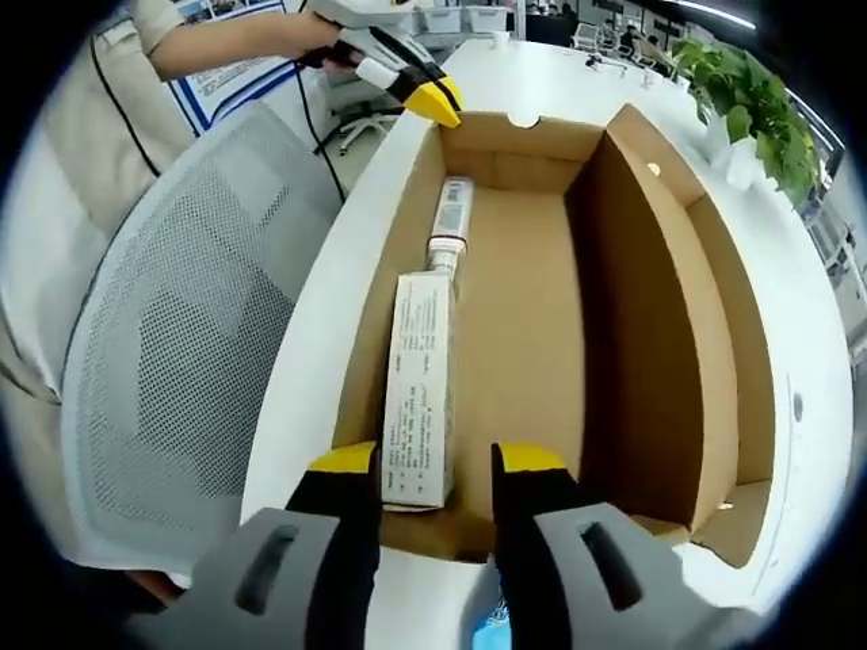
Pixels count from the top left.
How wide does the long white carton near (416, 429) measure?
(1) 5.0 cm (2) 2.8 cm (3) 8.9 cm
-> 2
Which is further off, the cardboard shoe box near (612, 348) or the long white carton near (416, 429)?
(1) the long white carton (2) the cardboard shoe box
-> 2
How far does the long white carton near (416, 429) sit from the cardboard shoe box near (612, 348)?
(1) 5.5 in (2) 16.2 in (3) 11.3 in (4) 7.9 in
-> 1
